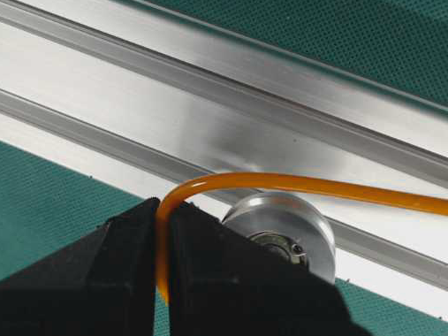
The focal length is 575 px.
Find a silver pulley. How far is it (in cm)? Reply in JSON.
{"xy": [283, 225], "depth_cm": 13.9}
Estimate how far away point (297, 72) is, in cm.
15.5
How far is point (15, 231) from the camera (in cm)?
23.5
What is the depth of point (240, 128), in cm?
16.6
